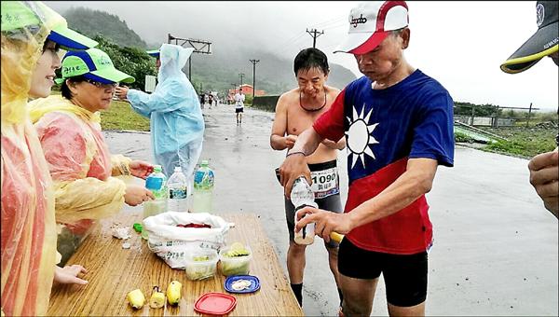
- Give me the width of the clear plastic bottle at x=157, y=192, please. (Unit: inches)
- Approximately 3.8 inches.
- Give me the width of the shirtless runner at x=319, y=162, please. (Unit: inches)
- Approximately 14.9 inches.
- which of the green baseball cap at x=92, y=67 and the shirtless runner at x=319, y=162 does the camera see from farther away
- I think the shirtless runner.
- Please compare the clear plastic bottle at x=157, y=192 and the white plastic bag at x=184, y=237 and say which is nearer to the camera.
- The white plastic bag, I think.
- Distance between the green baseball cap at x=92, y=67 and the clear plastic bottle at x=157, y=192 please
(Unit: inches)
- Roughly 22.1 inches in a straight line.
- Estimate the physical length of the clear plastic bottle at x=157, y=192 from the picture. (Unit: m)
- Looks like 0.310 metres.
